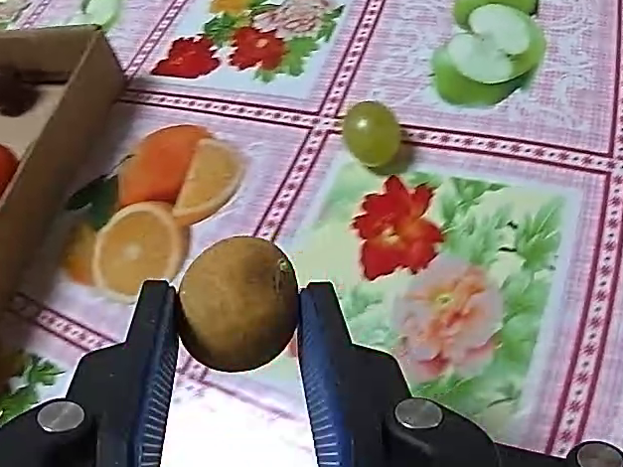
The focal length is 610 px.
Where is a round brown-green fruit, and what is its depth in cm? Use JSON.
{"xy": [237, 304], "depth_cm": 11.3}
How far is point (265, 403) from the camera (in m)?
0.18
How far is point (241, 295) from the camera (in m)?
0.11
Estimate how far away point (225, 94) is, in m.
0.29
